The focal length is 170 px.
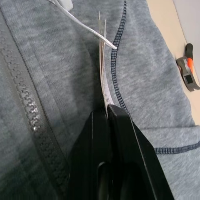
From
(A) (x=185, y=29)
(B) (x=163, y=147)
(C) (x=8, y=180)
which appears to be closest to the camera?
(C) (x=8, y=180)

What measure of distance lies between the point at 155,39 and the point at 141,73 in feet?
0.141

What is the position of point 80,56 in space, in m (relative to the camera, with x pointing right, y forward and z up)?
(-0.012, 0.096, 0.025)

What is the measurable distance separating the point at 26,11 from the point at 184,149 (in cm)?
15.2

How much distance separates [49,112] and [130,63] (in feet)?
0.241

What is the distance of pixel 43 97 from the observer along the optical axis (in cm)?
7.8

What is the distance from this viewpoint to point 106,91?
103mm

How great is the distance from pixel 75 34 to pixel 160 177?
0.085 metres

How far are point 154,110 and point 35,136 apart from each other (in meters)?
0.094

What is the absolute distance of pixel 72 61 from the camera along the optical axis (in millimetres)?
92

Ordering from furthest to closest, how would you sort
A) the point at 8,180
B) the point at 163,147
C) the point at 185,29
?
1. the point at 185,29
2. the point at 163,147
3. the point at 8,180

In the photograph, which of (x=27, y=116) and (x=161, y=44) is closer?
(x=27, y=116)

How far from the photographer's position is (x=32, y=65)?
7.8cm

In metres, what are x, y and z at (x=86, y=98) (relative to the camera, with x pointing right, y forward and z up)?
(-0.008, 0.094, 0.001)

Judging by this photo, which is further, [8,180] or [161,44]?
[161,44]

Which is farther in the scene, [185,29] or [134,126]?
[185,29]

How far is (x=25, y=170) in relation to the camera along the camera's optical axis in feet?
0.216

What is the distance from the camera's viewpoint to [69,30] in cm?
9.4

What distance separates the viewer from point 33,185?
0.066 meters

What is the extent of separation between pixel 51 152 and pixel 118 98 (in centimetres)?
5.7

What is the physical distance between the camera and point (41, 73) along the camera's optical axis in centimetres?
8.0

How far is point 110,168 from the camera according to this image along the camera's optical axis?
5.9cm

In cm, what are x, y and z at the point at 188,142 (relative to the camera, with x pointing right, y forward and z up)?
(8.0, 15.1, -3.8)
